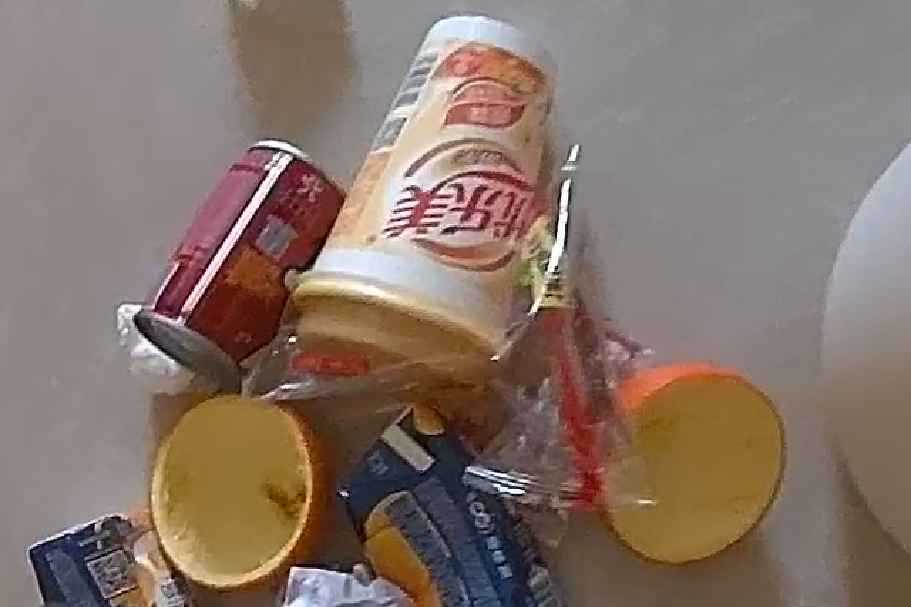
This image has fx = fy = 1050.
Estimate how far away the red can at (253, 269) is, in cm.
40.2
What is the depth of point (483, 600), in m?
0.380
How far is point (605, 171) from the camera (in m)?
0.433
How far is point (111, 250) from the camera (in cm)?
43.9
